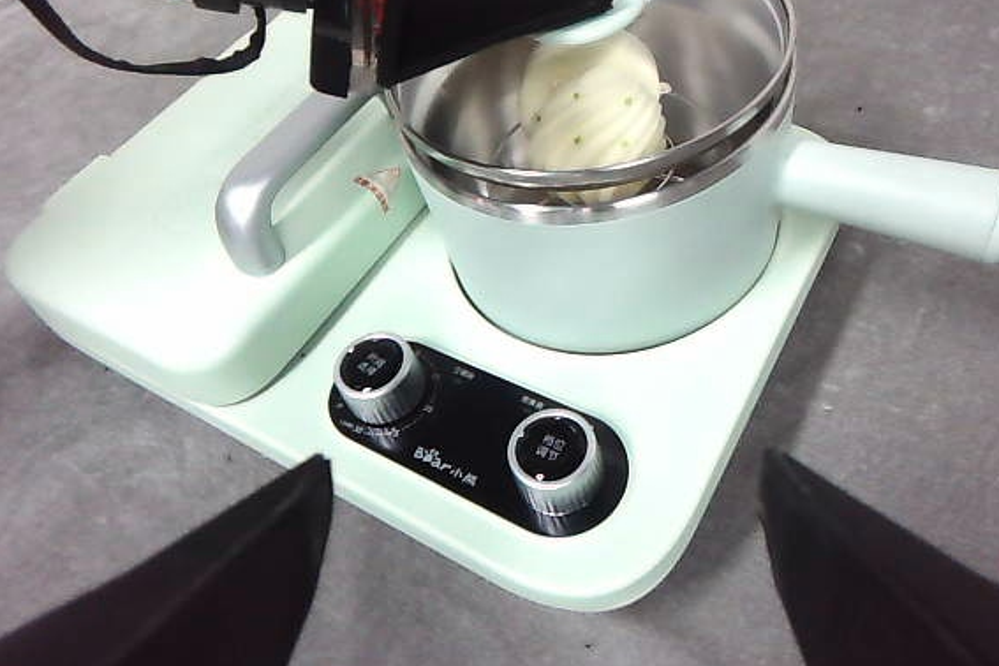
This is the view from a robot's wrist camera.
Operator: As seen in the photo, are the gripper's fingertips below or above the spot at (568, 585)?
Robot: above
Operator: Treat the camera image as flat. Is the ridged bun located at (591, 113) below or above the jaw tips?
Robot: above
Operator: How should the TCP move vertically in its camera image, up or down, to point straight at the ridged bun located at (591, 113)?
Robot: up
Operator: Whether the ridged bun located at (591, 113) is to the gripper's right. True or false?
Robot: true
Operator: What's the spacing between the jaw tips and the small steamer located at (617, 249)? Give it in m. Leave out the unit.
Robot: 0.167
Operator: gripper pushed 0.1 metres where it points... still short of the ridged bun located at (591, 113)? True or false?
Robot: true
